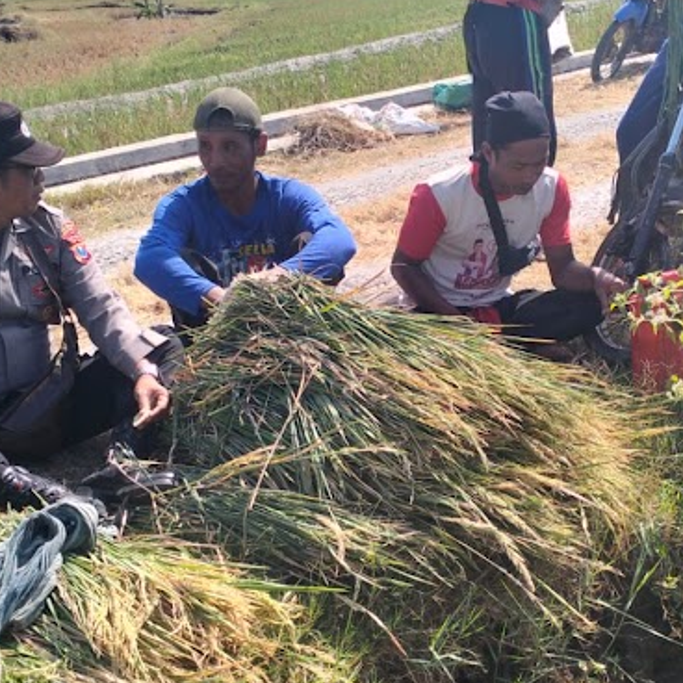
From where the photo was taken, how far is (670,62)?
14.4 feet

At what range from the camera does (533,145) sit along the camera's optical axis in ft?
11.2

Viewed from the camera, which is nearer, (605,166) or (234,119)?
(234,119)

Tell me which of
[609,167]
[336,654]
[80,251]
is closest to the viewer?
[336,654]

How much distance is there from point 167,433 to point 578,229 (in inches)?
128

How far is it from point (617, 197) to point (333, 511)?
111 inches

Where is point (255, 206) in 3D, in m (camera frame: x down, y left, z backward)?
(-0.46, 0.29, -3.84)

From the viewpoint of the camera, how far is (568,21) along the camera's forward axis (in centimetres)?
1467

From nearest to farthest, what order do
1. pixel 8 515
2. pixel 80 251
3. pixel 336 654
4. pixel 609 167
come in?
pixel 336 654
pixel 8 515
pixel 80 251
pixel 609 167

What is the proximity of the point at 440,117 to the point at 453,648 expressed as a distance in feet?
25.4

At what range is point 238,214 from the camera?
12.5ft

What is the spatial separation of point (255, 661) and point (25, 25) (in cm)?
2557

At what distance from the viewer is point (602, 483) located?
2815mm

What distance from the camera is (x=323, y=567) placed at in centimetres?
259

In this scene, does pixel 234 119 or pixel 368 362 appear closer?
pixel 368 362

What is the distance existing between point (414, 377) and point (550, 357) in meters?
1.00

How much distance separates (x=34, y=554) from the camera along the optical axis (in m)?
2.59

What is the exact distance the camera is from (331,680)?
241 centimetres

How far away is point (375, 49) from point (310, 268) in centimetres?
1313

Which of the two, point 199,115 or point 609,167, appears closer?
point 199,115

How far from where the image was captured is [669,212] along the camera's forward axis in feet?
14.2

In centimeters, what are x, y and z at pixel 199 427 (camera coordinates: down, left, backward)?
(23, 38, -300)

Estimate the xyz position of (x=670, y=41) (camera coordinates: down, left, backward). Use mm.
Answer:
(-1196, -1316, -4374)
